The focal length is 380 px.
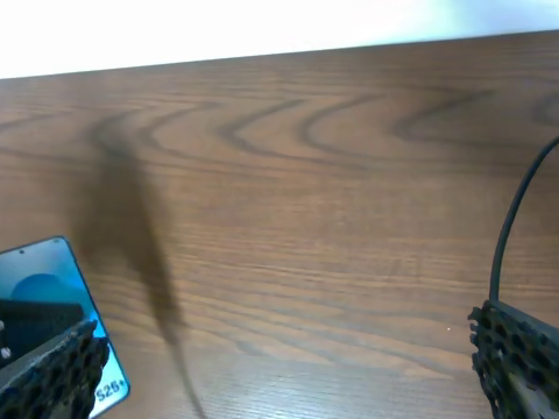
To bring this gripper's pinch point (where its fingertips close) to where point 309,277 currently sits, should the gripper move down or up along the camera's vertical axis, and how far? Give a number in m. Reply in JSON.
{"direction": "down", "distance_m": 0.037}

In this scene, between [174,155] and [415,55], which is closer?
[415,55]

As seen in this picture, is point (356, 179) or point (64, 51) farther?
point (64, 51)

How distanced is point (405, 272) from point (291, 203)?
138 mm

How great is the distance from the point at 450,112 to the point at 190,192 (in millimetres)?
303

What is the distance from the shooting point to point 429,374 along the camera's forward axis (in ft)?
1.148

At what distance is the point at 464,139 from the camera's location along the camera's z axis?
1.289 ft

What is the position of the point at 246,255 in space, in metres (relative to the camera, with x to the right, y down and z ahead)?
(-0.037, 0.051, 0.416)

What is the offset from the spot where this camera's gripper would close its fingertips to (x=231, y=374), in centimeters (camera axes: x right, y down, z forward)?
(-4.8, 13.6, 29.5)

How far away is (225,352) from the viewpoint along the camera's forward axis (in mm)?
396

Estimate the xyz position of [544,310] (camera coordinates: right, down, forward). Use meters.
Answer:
(0.238, 0.091, 0.342)

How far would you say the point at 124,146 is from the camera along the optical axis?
48.7 centimetres

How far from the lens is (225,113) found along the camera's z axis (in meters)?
0.464

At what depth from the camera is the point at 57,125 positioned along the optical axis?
1.711ft

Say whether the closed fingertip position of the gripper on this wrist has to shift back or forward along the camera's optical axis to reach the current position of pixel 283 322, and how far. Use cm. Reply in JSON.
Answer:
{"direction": "forward", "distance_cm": 29.5}

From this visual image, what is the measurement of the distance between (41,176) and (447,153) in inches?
20.20

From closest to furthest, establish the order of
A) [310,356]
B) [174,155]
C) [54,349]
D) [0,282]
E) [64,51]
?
[54,349] → [0,282] → [310,356] → [174,155] → [64,51]

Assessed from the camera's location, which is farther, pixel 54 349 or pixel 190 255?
pixel 190 255

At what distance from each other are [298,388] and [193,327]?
0.418 ft

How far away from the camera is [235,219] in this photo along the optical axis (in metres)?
0.428

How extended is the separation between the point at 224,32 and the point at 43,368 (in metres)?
0.436

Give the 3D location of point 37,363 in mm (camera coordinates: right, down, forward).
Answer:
(-48, 31, 74)

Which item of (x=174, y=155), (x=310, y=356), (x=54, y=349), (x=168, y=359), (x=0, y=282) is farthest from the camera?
(x=174, y=155)

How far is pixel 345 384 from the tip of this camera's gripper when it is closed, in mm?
307

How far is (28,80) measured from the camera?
0.555 m

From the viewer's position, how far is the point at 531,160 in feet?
1.226

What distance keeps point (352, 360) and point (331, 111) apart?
267 mm
